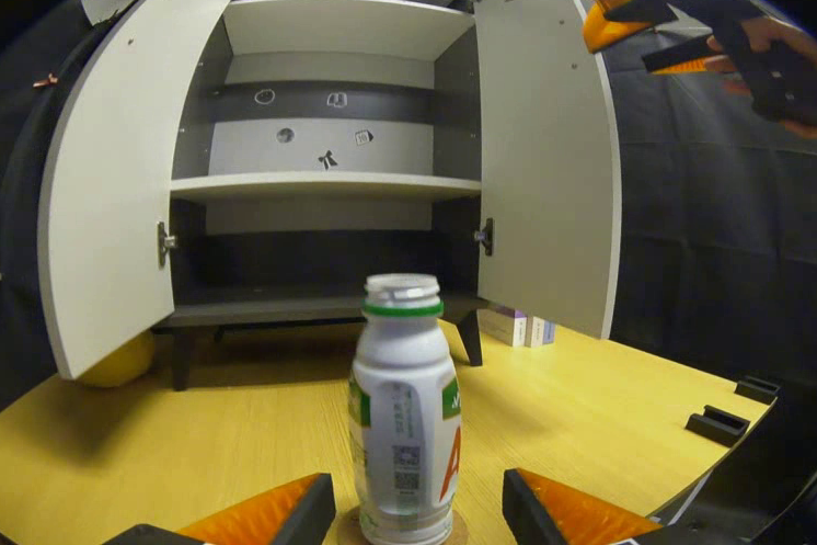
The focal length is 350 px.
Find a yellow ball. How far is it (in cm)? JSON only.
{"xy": [119, 361], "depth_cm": 40.9}
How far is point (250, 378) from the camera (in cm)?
51.7
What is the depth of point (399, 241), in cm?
75.6
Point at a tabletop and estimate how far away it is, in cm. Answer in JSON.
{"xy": [176, 440], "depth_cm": 32.4}
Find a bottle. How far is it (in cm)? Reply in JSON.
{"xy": [404, 418], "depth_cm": 16.5}
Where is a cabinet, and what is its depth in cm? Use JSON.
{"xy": [340, 149], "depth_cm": 68.7}
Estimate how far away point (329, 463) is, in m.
0.330
